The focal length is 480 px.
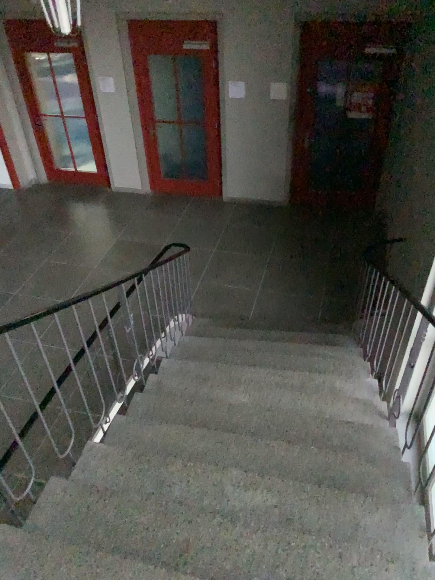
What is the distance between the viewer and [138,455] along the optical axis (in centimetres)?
241

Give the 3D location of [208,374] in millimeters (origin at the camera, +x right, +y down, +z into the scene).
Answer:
(-60, 664, 3537)

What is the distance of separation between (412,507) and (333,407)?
3.04 feet

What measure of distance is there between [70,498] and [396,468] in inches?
62.5

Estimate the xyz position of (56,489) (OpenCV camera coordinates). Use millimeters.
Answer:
(-692, 890, 2076)

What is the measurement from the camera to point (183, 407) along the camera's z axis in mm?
2967

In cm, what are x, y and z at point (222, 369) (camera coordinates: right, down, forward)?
(4, 65, 364)

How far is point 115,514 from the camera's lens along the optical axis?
1.97 m

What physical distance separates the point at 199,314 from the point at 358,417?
2233 millimetres

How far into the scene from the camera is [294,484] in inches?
88.2

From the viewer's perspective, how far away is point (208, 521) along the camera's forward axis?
6.47ft

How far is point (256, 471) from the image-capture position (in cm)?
233

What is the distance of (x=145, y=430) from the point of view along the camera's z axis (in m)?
2.66

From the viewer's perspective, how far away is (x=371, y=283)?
427 cm

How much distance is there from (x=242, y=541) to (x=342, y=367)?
215cm

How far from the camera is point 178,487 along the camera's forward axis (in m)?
2.19

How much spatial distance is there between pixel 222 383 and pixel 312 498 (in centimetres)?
132
